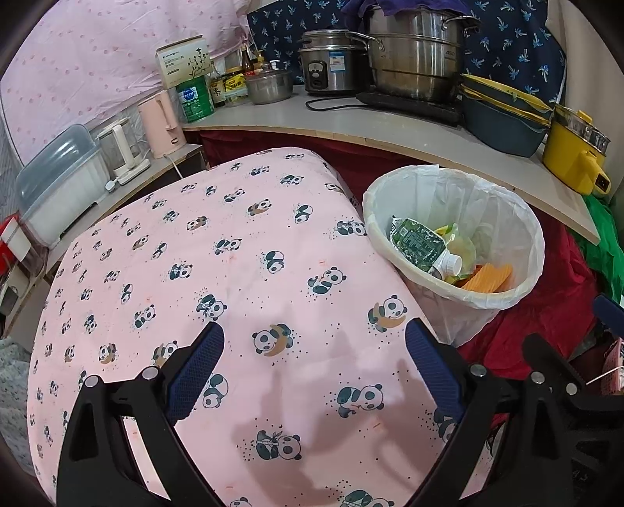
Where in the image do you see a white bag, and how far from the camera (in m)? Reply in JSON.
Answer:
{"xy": [502, 218], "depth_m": 0.283}

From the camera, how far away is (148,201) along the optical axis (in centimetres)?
42.6

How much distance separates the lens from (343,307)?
20.8 cm

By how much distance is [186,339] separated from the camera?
0.205 meters

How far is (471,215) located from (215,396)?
43.0 centimetres

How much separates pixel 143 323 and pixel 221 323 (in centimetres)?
11.0

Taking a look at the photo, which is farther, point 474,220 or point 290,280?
point 474,220

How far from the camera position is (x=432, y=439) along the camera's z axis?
0.119m

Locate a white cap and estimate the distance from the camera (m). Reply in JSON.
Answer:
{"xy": [450, 265], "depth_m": 0.275}

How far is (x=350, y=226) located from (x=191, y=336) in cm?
21.0

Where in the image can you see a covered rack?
[58,183]

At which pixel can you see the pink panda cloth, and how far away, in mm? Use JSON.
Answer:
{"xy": [203, 257], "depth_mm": 282}

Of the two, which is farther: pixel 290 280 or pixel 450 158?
pixel 450 158

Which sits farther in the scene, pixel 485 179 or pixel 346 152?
pixel 346 152

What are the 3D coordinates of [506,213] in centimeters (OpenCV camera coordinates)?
(29.3, -6.0, 27.2)

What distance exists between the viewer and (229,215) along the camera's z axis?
0.335 meters

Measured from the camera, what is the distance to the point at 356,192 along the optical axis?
0.579 metres

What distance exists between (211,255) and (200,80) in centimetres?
86.0

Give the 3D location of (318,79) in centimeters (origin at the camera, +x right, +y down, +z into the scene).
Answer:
(2.0, -57.7, 64.8)

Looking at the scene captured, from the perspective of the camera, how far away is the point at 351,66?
0.611m

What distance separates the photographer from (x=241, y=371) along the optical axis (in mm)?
181
